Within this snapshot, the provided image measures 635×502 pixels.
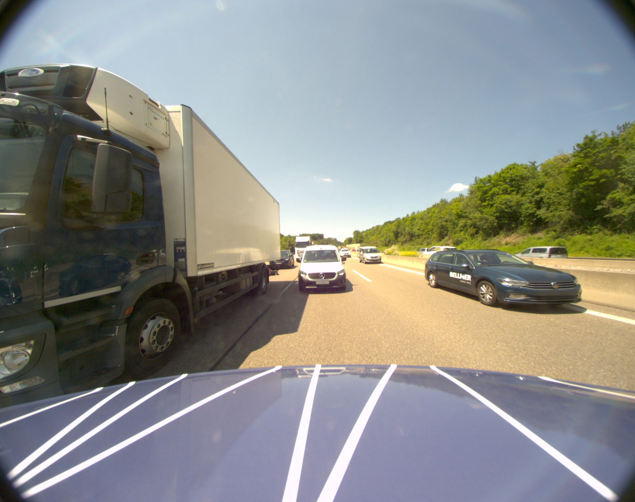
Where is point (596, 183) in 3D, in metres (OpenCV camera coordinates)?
(35.82, -9.01, 28.73)

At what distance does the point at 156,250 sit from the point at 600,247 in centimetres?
4215

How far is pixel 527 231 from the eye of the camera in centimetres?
4020

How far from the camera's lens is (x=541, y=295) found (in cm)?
536

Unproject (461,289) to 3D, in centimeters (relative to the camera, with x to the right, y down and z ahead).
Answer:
(424, 108, 660)

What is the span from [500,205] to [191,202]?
5464 cm

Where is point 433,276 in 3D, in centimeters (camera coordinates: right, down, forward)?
(428, 85, 836)

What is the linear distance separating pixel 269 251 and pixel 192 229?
202 inches

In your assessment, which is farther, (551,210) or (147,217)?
(551,210)

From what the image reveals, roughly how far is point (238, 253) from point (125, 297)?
3.15 m

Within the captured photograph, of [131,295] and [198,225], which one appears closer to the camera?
[131,295]

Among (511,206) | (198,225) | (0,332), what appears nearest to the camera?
(0,332)

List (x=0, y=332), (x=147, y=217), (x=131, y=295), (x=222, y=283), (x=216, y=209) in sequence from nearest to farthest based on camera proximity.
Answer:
1. (x=0, y=332)
2. (x=131, y=295)
3. (x=147, y=217)
4. (x=216, y=209)
5. (x=222, y=283)

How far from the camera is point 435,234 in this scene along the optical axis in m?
71.5

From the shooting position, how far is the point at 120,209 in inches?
86.4

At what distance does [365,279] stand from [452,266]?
16.5 feet

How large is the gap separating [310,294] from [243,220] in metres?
3.83

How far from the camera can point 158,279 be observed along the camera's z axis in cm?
308

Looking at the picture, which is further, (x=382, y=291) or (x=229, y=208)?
(x=382, y=291)

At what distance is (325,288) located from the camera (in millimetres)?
8329

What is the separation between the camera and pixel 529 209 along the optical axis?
3808 centimetres

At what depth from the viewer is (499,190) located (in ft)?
152

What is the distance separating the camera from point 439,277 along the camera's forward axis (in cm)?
773
